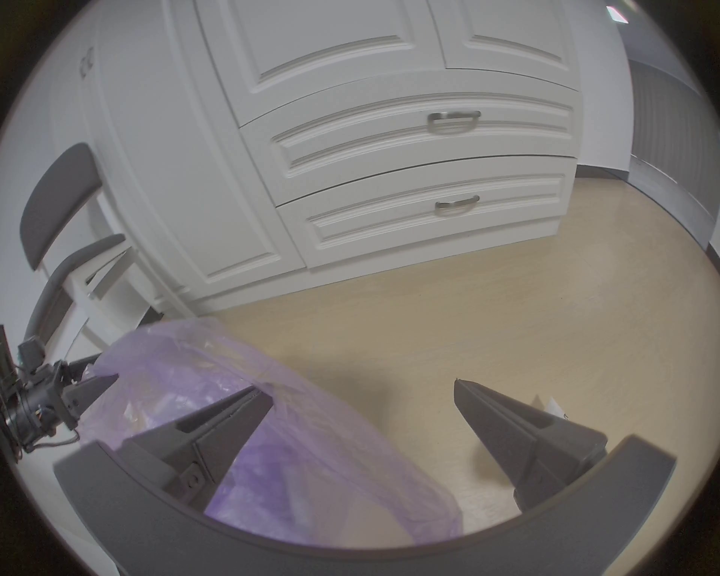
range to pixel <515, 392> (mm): 248
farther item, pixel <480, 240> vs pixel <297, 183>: pixel <480, 240>
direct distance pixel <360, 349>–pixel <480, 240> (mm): 431
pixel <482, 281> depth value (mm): 430
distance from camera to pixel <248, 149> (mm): 297
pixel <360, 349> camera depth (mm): 398
